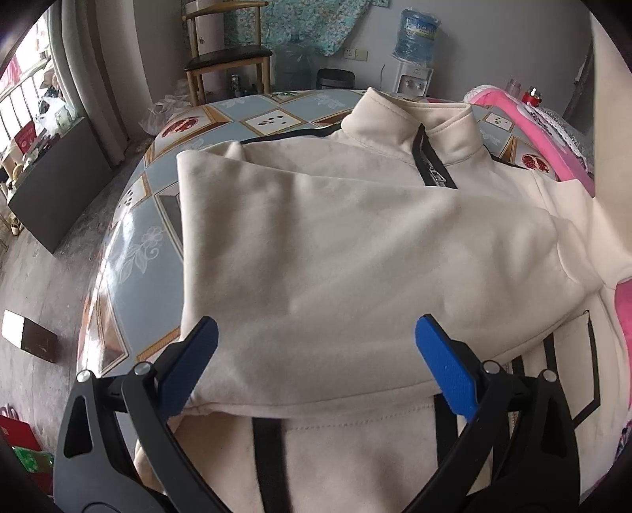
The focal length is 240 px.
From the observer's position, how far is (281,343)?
11.8 cm

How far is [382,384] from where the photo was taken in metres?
0.111

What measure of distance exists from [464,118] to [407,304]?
252 millimetres

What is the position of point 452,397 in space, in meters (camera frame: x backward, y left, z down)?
(-0.067, -0.049, 0.053)

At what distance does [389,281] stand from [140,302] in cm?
17.9

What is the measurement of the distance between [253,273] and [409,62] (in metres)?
1.737

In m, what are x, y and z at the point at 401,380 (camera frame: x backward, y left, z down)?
(-0.115, -0.046, 0.071)

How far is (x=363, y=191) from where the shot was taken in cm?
19.7

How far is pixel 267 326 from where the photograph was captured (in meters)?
0.125

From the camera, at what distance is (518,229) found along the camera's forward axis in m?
0.181

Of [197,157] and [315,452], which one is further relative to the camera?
[197,157]

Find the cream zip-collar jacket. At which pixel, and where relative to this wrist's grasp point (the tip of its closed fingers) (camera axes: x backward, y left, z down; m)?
(356, 253), offset (-0.028, -0.026, -0.034)

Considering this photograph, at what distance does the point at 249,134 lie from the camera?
26.6cm

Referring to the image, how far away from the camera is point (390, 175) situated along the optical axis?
21.8 centimetres

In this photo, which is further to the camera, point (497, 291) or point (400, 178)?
point (400, 178)

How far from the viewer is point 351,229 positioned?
0.175 m

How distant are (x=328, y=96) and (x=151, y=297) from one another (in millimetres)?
374
